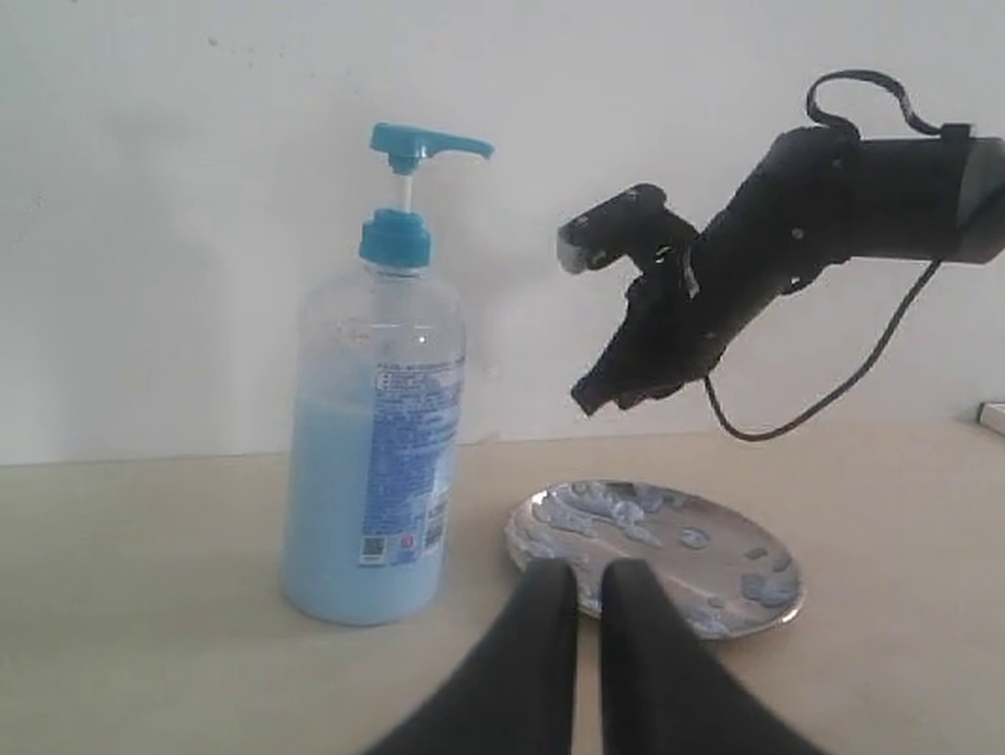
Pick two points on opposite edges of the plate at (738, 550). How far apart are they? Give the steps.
True size ≈ 20.3 cm
Edge pixels: (505, 526), (805, 587)
Apparent size = sqrt((805 - 505)^2 + (587 - 526)^2) = 306 px
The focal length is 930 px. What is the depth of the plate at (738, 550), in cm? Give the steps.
Depth = focal length * true size / apparent size = 930 * 20.3 / 306 = 61.7 cm
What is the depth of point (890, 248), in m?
0.48
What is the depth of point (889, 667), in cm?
58.4
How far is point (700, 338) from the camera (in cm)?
53.4
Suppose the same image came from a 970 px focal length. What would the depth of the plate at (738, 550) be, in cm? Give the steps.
Depth = focal length * true size / apparent size = 970 * 20.3 / 306 = 64.3 cm
